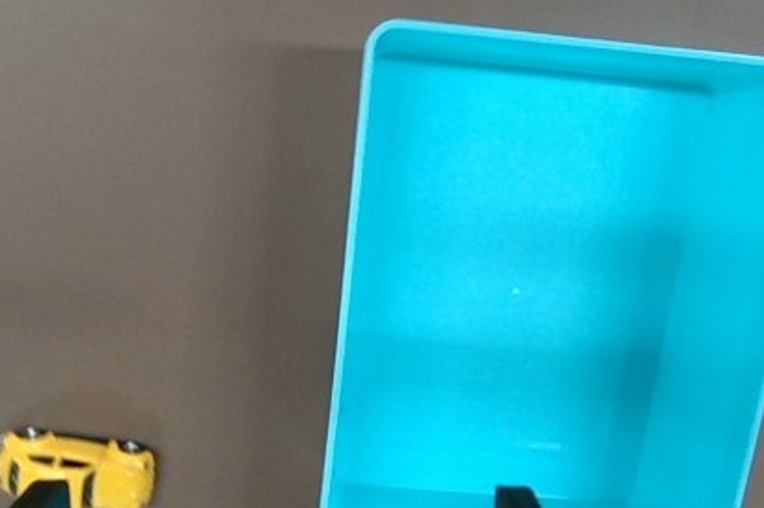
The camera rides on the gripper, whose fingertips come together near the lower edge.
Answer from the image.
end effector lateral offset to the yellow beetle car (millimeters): left by 141
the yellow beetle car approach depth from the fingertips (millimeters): 306
